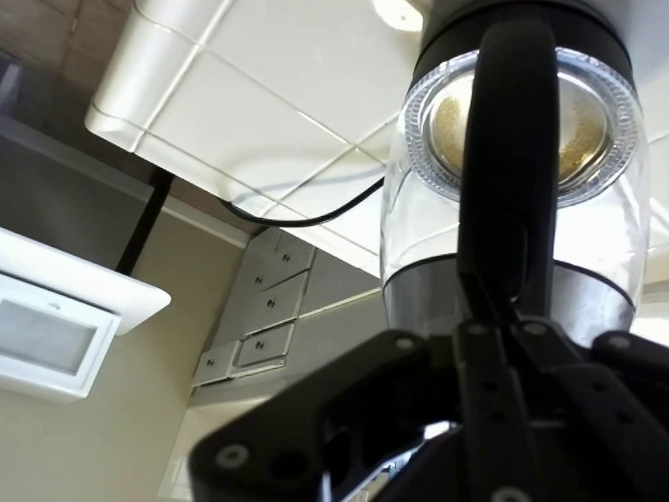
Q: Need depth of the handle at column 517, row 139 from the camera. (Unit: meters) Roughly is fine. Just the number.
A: 0.2
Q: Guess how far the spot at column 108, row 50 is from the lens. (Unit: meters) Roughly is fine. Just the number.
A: 1.8
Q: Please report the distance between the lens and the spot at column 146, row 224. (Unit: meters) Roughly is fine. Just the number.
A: 2.1
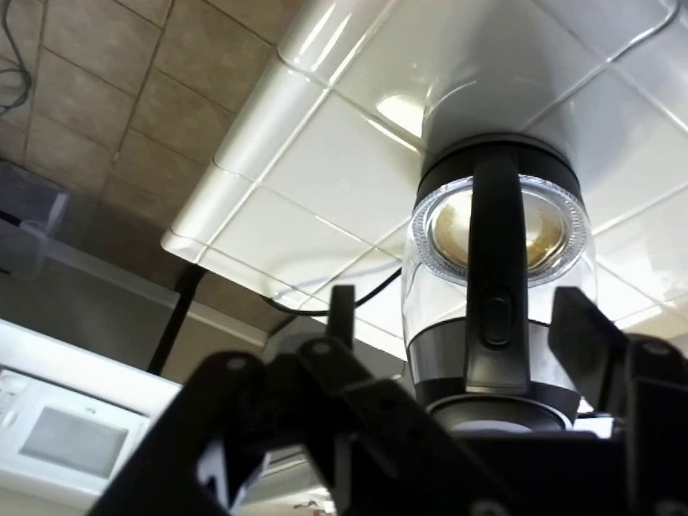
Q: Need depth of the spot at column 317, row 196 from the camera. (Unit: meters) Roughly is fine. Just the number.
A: 0.6
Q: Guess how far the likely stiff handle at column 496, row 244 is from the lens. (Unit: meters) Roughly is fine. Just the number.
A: 0.3
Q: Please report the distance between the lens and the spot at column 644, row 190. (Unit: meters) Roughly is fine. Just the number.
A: 0.5
